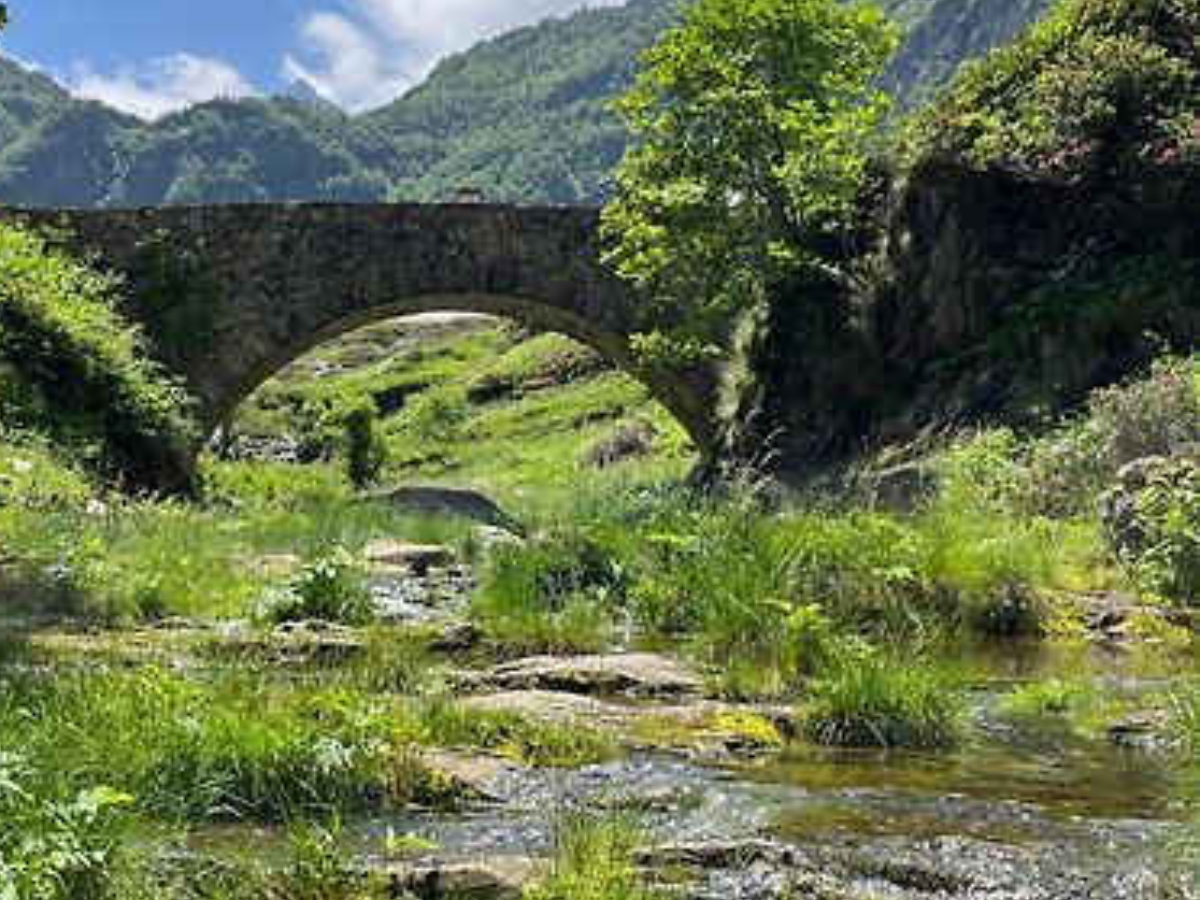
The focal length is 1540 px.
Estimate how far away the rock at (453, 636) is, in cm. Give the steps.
Opposite edges: (428, 641), (481, 634)
True span ≈ 34.2 cm
Span in the image = √((481 - 428)² + (641 - 634)²) = 53 px
Depth = focal length × true span / span in the image = 1540 × 34.2 / 53 = 993.7 cm
